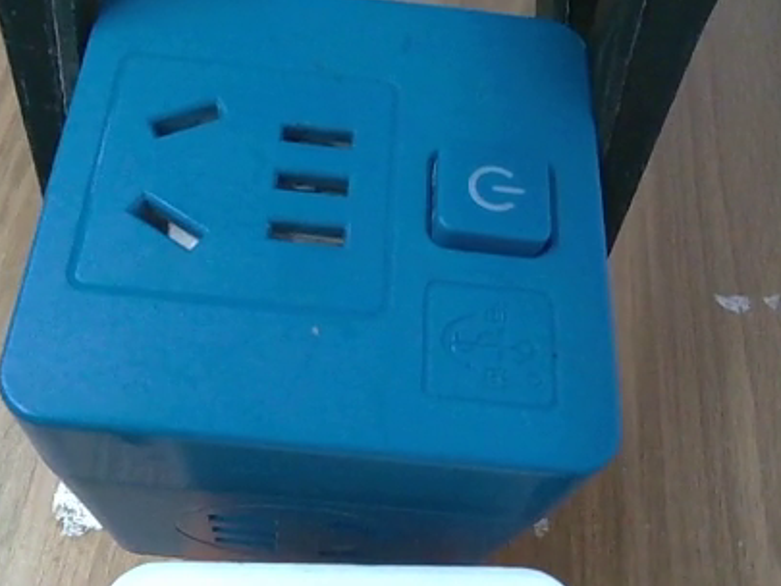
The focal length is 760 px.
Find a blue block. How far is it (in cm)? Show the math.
Position in the image: (288, 353)
Edge pixels: (33, 252), (610, 309)
Span in pixels = sqrt((610 - 33)**2 + (309 - 252)**2) = 580 px
Actual span ~ 5.7 cm
Distance = focal length * actual span / span in pixels = 760 * 5.7 / 580 = 7.5 cm
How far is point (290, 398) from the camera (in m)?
0.069
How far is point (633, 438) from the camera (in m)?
0.175
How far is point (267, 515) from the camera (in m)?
0.088
